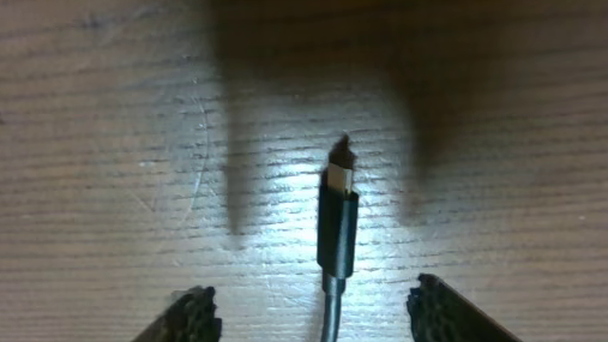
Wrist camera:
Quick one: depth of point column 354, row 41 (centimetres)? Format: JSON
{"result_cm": 8.4}
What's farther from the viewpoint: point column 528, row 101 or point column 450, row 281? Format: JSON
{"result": "point column 450, row 281"}
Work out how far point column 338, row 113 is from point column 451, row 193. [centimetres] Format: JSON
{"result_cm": 3.8}
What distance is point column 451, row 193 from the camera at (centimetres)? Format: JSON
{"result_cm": 10.2}
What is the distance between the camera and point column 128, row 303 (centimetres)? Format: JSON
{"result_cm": 12.8}
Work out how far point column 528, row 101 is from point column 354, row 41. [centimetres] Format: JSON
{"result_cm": 4.3}
